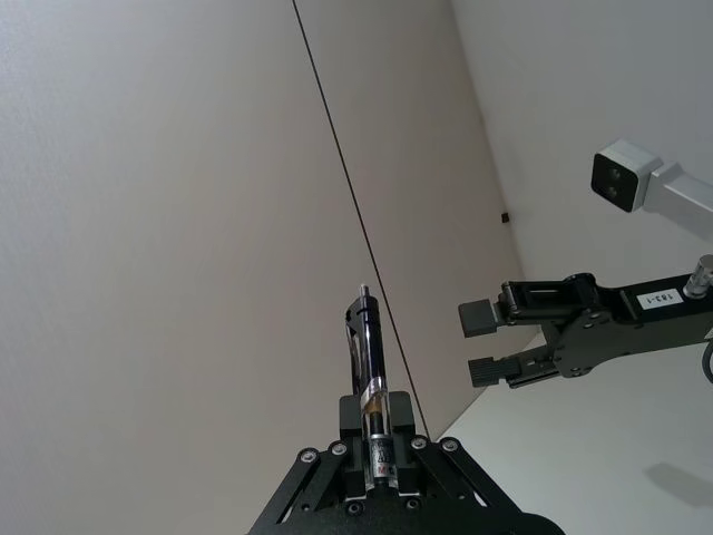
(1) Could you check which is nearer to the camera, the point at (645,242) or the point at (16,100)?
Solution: The point at (16,100)
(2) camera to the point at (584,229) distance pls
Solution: 74.4 centimeters
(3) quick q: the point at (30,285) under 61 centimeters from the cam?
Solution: Yes
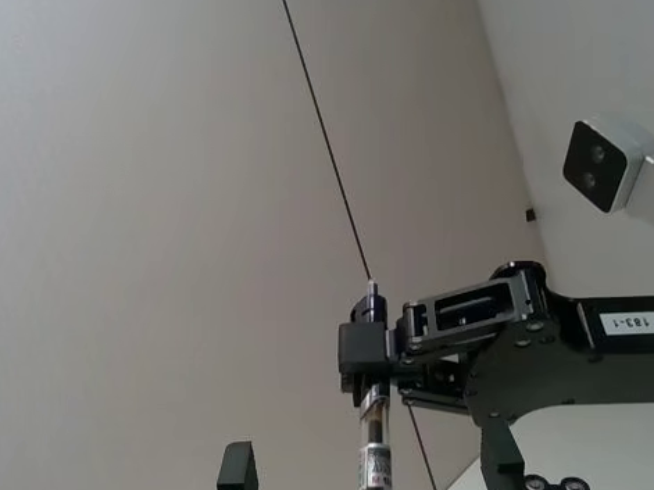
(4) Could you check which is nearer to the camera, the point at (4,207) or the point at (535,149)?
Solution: The point at (4,207)
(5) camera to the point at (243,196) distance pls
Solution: 50.3 centimeters
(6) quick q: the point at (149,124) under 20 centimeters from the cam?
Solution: No
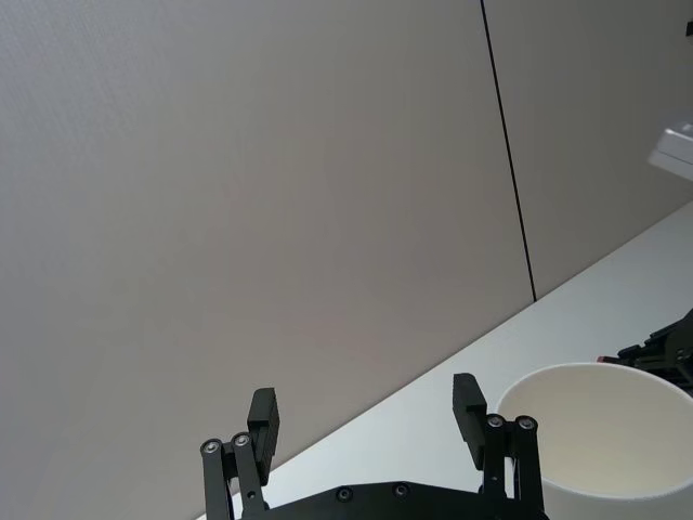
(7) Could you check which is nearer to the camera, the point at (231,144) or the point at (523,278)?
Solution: The point at (231,144)
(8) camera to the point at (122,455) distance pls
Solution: 35.4 centimeters
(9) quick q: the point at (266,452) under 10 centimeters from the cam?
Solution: No
